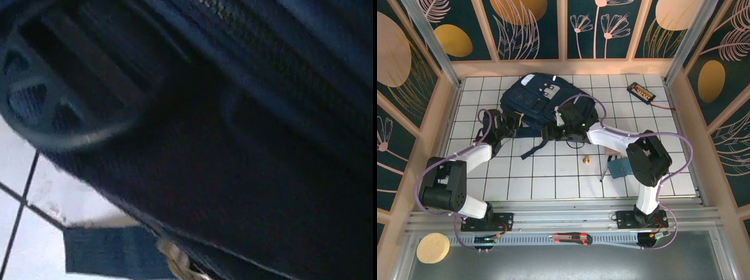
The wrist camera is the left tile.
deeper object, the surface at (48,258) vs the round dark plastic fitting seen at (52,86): the surface at (48,258)
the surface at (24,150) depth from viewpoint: 278 mm
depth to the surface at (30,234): 267 mm
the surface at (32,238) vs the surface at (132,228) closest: the surface at (132,228)
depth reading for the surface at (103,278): 233 mm
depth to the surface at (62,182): 257 mm
